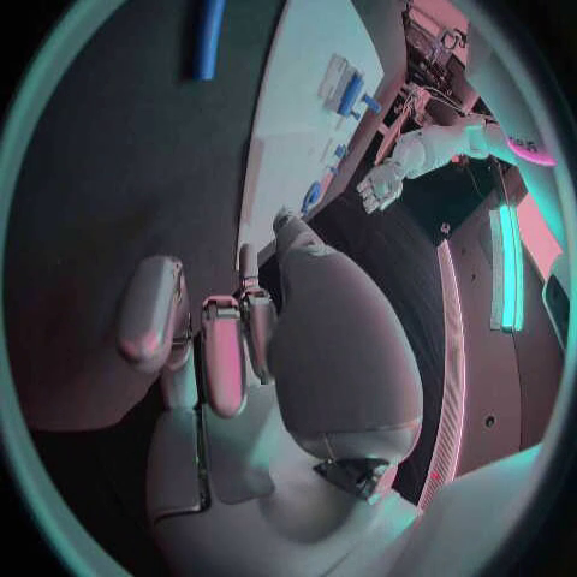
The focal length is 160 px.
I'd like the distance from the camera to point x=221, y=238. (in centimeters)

22.6 centimeters.

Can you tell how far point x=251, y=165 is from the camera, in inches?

I'd say 6.8 inches.

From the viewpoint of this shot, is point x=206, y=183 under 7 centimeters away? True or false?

false

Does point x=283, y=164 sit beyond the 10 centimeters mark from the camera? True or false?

true

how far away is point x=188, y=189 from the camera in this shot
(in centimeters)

Around 12.8 centimeters.

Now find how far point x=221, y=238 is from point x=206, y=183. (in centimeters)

My estimate is 9.0 centimeters.

